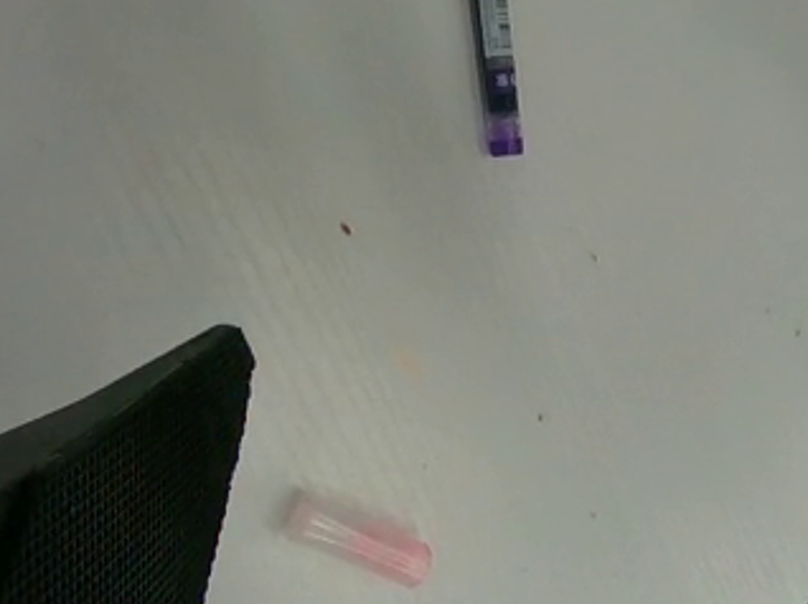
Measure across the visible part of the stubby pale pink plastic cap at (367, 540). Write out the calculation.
Physical size ≈ 4.1 cm
Edge pixels: (293, 509), (431, 567)
Size in the image = √((431 − 293)² + (567 − 509)²) = 150 px
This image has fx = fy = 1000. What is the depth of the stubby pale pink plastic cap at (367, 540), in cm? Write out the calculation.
Depth = focal length × physical size ÷ size in the image = 1000 × 4.1 ÷ 150 = 27.3 cm
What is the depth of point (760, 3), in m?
0.35
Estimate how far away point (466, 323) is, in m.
0.28
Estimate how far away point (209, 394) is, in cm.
13.2
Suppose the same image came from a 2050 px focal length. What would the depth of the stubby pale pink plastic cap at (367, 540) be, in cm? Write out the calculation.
Depth = focal length × physical size ÷ size in the image = 2050 × 4.1 ÷ 150 = 56.0 cm
